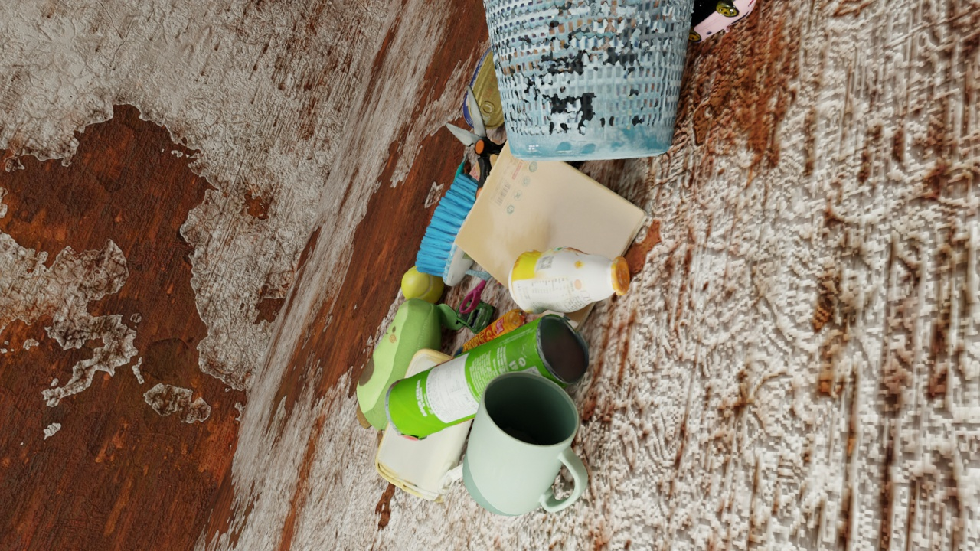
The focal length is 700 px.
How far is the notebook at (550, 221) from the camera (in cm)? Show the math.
Opposite edges: (490, 171), (624, 252)
Real span across the view ≈ 16.4 cm
Span in the image = √((624 − 490)² + (252 − 171)²) = 157 px
Distance = focal length × real span / span in the image = 700 × 16.4 / 157 = 73.1 cm
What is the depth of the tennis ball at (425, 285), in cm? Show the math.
Opposite edges: (400, 285), (444, 285)
Real span across the view ≈ 6.8 cm
Span in the image = 444 − 400 = 44 px
Distance = focal length × real span / span in the image = 700 × 6.8 / 44 = 108.2 cm
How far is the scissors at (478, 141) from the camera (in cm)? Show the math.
Opposite edges: (468, 86), (476, 195)
Real span across the view ≈ 14.5 cm
Span in the image = √((476 − 468)² + (195 − 86)²) = 109 px
Distance = focal length × real span / span in the image = 700 × 14.5 / 109 = 93.1 cm
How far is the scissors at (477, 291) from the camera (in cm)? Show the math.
Opposite edges: (479, 270), (468, 313)
Real span across the view ≈ 5.6 cm
Span in the image = √((479 − 468)² + (313 − 270)²) = 44 px
Distance = focal length × real span / span in the image = 700 × 5.6 / 44 = 89.1 cm
